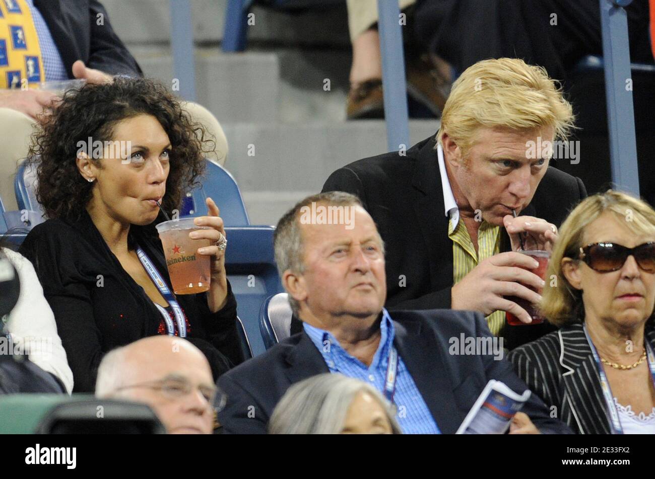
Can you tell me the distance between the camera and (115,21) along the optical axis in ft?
30.4

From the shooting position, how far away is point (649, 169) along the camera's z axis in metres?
7.75

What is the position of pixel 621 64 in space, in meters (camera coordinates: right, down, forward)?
(0.96, -0.57, 6.79)

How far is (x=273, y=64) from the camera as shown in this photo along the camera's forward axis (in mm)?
8828

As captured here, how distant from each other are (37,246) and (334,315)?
2.97 feet

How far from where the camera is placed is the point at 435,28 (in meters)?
7.47

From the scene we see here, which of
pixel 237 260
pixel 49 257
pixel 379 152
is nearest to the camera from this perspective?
pixel 49 257

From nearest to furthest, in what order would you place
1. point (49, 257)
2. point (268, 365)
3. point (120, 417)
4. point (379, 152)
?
point (120, 417) → point (268, 365) → point (49, 257) → point (379, 152)

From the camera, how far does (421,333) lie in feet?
14.2

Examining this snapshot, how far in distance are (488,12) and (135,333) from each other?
2.64m

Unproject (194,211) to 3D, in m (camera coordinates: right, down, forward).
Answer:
(-0.39, -0.08, 6.11)

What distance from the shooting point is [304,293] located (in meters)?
4.25

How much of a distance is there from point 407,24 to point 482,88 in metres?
3.61

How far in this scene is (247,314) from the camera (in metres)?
5.85

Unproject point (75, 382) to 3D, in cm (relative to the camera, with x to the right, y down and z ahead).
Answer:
(-54, 30, 441)

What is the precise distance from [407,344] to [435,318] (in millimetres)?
139

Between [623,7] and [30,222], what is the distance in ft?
7.63

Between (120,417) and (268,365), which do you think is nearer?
(120,417)

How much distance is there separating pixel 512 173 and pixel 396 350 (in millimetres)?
926

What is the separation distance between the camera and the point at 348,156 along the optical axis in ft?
27.2

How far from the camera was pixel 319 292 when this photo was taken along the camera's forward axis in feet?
13.7

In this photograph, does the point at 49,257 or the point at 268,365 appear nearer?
the point at 268,365

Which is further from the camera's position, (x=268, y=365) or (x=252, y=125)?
(x=252, y=125)
